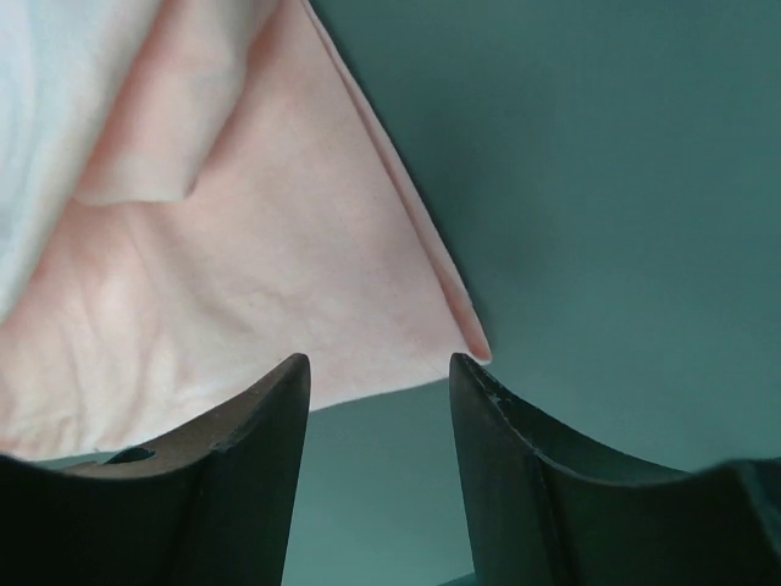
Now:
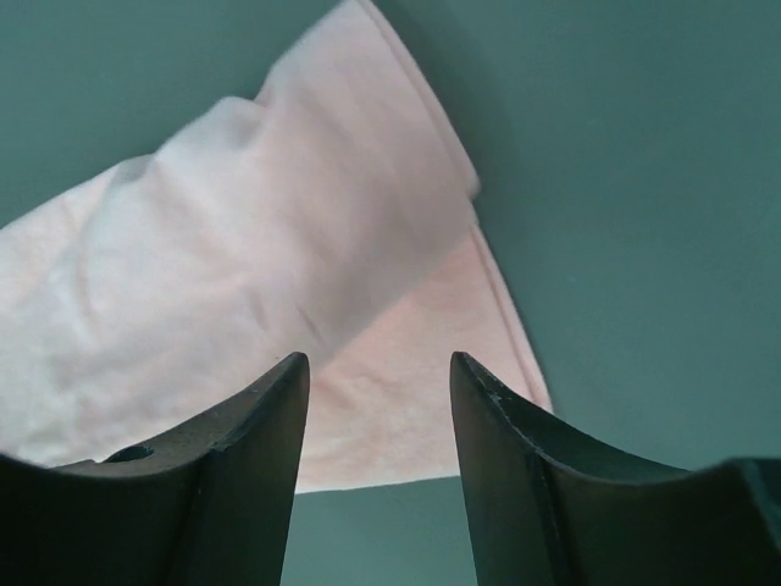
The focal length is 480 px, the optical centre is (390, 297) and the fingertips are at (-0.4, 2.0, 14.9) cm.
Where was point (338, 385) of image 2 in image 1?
[229, 306]
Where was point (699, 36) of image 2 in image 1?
out of view
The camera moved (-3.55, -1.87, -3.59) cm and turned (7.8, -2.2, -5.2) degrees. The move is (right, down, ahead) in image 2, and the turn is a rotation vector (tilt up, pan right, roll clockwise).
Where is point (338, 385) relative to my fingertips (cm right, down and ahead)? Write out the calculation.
In image 1: (229, 306)
Lens distortion: small
With the camera's turn undone = (229, 306) rotated by (-7.8, 2.2, 5.2) degrees = (245, 357)
Disparity in x = 245 - 338 = -93 px
Pixels from centre = 245 - 390 = -145 px
Depth = (focal length * move right - pixels from centre * move ahead) / disparity = (480 * (-3.55) - (-145) * (-3.59)) / (-93) = (-1704 - 520.55) / (-93) = -2224.55 / (-93) = 23.9 cm
Right of the camera = (x - centre x) * depth / focal length = (338 - 390) * 23.9 / 480 = -2.6 cm
Down from the camera = (y - centre y) * depth / focal length = (385 - 297) * 23.9 / 480 = 4.4 cm
From the fingertips = (right, down, depth) - fingertips = (-2.6, 4.4, 23.9) - (-0.4, 2.0, 14.9) = (-2.2, 2.4, 9.0) cm
Would the fingertips close on that exact spot? no
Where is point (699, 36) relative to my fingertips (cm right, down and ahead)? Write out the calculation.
In image 1: out of view, so can't triangulate
Estimated depth ~ 16.3 cm
Right of the camera ~ 10.7 cm
Down from the camera ~ -9.0 cm
From the fingertips = (right, down, depth) - fingertips = (10.7, -9.0, 16.3) - (-0.4, 2.0, 14.9) = (11.1, -11.0, 1.4) cm
Would the fingertips close on that exact spot? no
